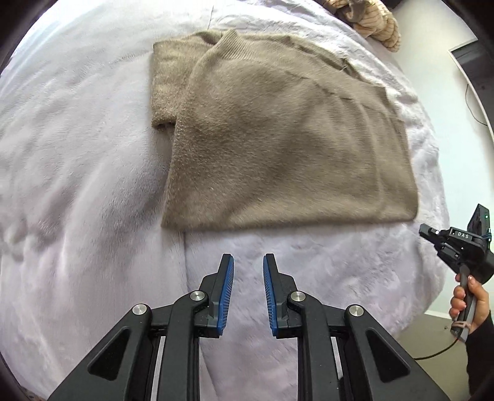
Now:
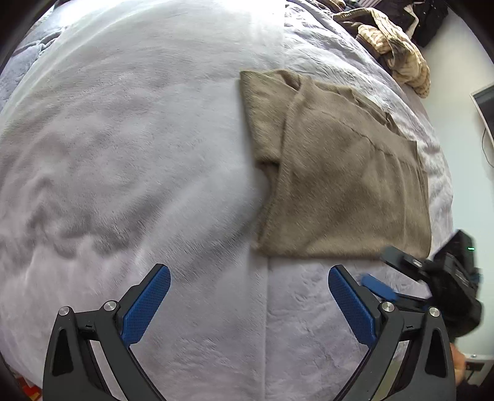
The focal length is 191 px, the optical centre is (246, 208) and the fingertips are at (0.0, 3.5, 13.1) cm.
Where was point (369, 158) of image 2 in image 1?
[317, 102]
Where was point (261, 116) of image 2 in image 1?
[162, 79]
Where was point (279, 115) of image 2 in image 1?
[187, 74]
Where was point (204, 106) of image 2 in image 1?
[115, 88]
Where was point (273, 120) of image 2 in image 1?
[177, 80]
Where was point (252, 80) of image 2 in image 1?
[162, 48]
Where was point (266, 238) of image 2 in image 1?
[165, 210]
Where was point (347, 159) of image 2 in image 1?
[279, 104]
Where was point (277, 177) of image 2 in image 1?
[173, 137]
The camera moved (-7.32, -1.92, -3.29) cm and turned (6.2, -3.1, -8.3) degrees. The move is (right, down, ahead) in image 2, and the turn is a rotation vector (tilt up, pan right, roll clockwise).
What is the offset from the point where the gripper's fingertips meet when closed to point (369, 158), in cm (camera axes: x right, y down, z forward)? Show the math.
In image 1: (317, 102)
Lens distortion: too large to triangulate
Depth ≈ 24.9 cm
Right of the camera ≈ 19.5 cm
Down from the camera ≈ -8.0 cm
From the fingertips = (right, down, depth) - fingertips = (19.5, -8.0, 24.9) - (0.0, 3.5, 13.1) = (19.5, -11.5, 11.8) cm
Between the fingers? no
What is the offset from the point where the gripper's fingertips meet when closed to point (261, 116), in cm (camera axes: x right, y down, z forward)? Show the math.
In image 1: (162, 79)
Lens distortion: too large to triangulate
Depth ≈ 19.7 cm
Right of the camera ≈ 1.6 cm
Down from the camera ≈ -10.4 cm
From the fingertips = (right, down, depth) - fingertips = (1.6, -10.4, 19.7) - (0.0, 3.5, 13.1) = (1.6, -13.9, 6.6) cm
Between the fingers? no
